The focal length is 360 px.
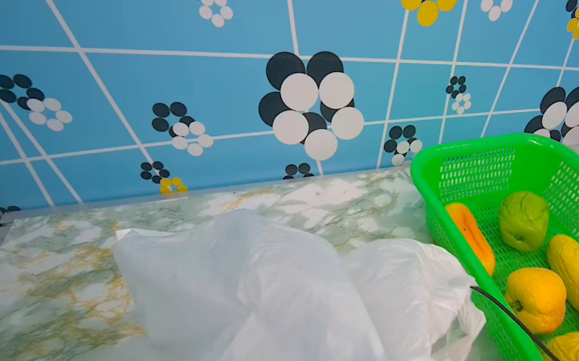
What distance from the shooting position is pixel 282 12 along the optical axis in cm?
51.0

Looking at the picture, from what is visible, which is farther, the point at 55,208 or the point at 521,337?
the point at 55,208

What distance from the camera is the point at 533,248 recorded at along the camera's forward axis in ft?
1.35

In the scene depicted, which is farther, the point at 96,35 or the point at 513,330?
the point at 96,35

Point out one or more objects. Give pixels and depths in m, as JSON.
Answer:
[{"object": "green basket", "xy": [476, 145], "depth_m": 0.486}]

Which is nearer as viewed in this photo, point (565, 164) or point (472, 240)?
point (472, 240)

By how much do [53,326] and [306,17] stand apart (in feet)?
1.47

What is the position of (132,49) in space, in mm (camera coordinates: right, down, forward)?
(-181, -149, 529)

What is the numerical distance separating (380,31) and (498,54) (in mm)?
213

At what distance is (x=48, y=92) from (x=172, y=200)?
182 mm

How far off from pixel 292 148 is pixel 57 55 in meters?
0.30

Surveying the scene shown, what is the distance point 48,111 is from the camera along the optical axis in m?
0.57

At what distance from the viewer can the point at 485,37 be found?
21.00 inches

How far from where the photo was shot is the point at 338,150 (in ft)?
2.06

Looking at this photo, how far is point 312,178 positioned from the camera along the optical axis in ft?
2.12

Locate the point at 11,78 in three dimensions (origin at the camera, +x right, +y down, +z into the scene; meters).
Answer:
(-0.311, -0.108, 0.542)

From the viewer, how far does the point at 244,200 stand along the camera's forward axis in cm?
58.8

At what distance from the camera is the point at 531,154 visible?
1.609 feet
